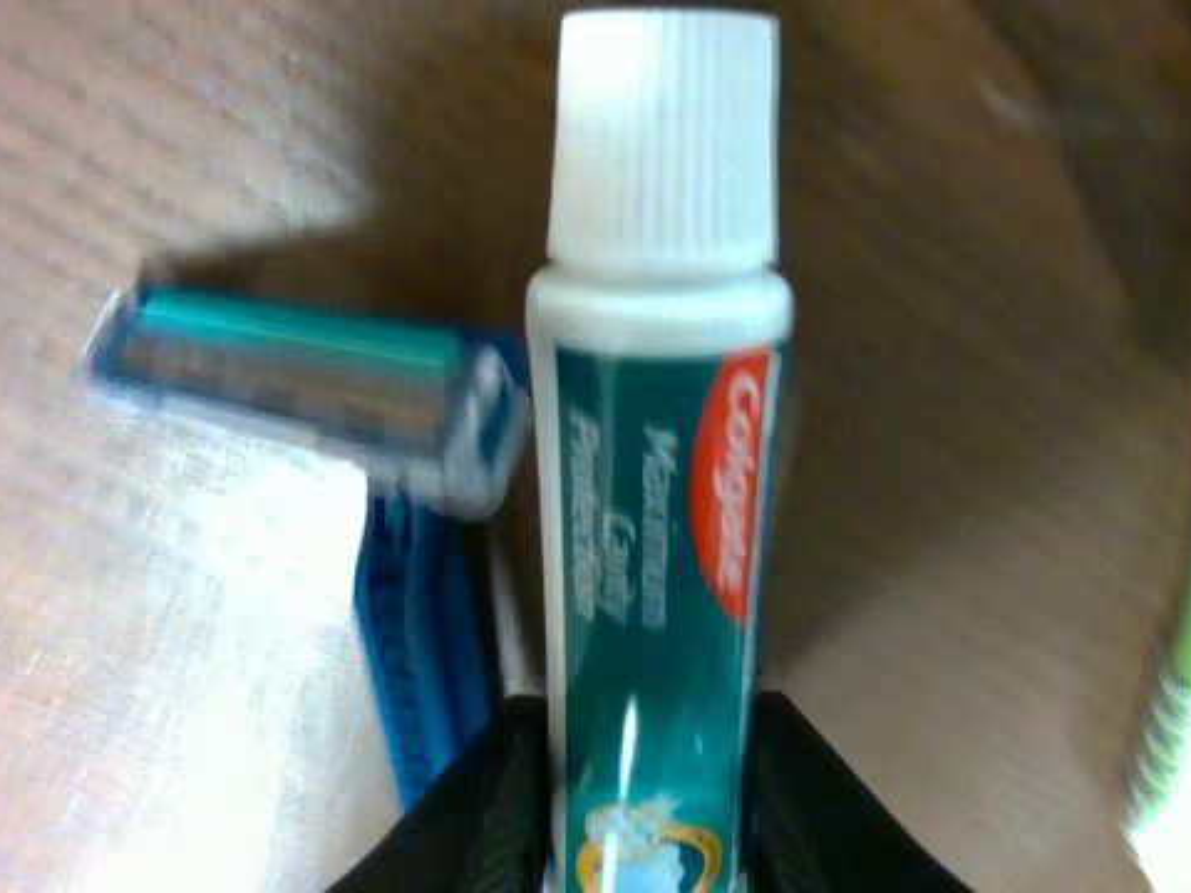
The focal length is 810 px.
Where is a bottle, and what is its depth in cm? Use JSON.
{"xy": [658, 296], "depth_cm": 6.2}
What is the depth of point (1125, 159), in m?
0.078
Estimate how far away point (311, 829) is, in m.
0.114
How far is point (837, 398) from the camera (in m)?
0.087
